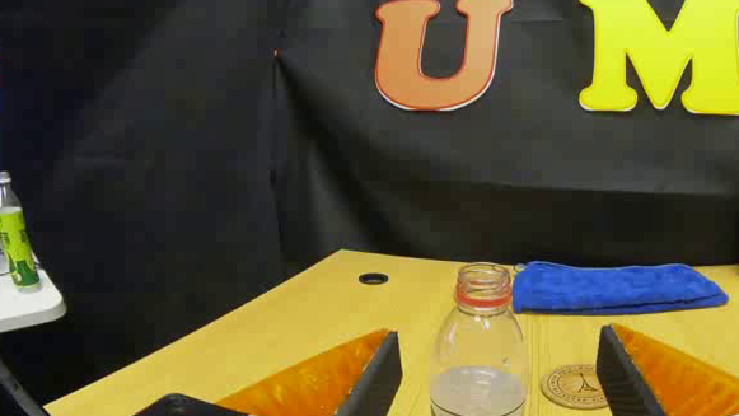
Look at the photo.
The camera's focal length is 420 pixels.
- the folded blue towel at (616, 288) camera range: 20 inches
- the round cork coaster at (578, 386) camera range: 13 inches
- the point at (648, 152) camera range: 22 inches
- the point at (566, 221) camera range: 26 inches
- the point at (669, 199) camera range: 22 inches
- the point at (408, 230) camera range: 32 inches
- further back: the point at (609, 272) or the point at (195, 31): the point at (195, 31)
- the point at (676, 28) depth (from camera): 19 inches
